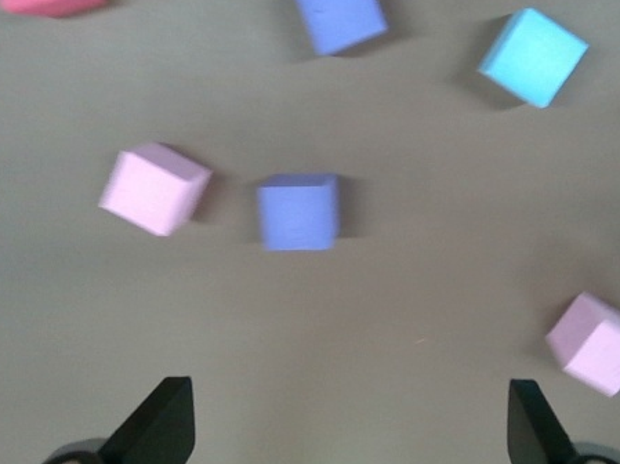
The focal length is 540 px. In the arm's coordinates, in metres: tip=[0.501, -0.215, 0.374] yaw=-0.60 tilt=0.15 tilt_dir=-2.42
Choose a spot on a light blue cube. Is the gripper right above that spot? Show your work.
Light blue cube: at (535, 55)
Where the gripper would land: (387, 180)
Gap right in the image ~ 0.126 m
Gap up in the image ~ 0.114 m
Image right, in the arm's axes = (cos(yaw), sin(yaw)) = (cos(-0.60), sin(-0.60)) = (0.825, -0.565)
Image up, in the arm's axes = (-sin(yaw), cos(yaw)) = (0.565, 0.825)
Move = gap right * image right + gap up * image up = 0.126 * (0.825, -0.565) + 0.114 * (0.565, 0.825) = (0.168, 0.023) m
Goal = tip + move = (0.501, -0.215) + (0.168, 0.023) = (0.669, -0.192) m
Length of the move = sqrt(0.168**2 + 0.023**2) = 0.170 m
Lined up (within 0.02 m)? 0.170 >= 0.02, so no
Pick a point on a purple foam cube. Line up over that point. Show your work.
Purple foam cube: at (153, 191)
Where the gripper would land: (387, 180)
Gap right in the image ~ -0.210 m
Gap up in the image ~ 0.004 m
Image right, in the arm's axes = (cos(yaw), sin(yaw)) = (cos(-0.60), sin(-0.60)) = (0.825, -0.565)
Image up, in the arm's axes = (-sin(yaw), cos(yaw)) = (0.565, 0.825)
Move = gap right * image right + gap up * image up = -0.210 * (0.825, -0.565) + 0.004 * (0.565, 0.825) = (-0.171, 0.122) m
Goal = tip + move = (0.501, -0.215) + (-0.171, 0.122) = (0.330, -0.093) m
Length of the move = sqrt((-0.171)**2 + 0.122**2) = 0.210 m
Lined up already (within 0.02 m)? 0.210 >= 0.02, so no
